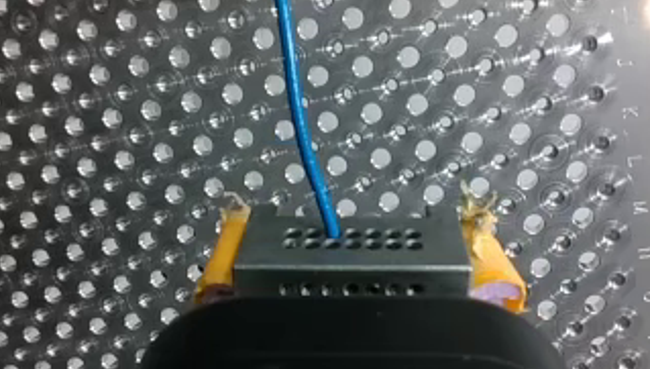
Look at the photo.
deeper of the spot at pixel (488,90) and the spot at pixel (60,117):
The spot at pixel (60,117)
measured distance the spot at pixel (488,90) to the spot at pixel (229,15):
5 inches
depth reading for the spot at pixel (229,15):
11 inches
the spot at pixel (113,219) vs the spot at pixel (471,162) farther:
The spot at pixel (113,219)
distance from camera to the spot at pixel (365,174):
11 inches
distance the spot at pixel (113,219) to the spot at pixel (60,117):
2 inches
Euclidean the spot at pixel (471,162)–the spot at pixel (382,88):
2 inches
